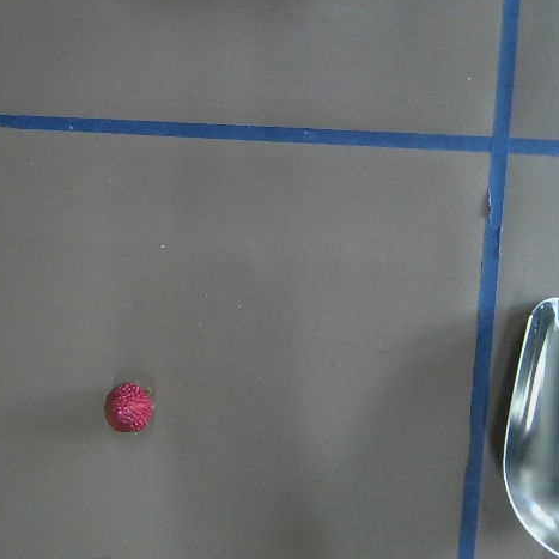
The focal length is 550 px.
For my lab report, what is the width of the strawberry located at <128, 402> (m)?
Approx. 0.030 m.
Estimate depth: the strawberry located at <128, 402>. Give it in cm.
Approx. 35.4 cm.
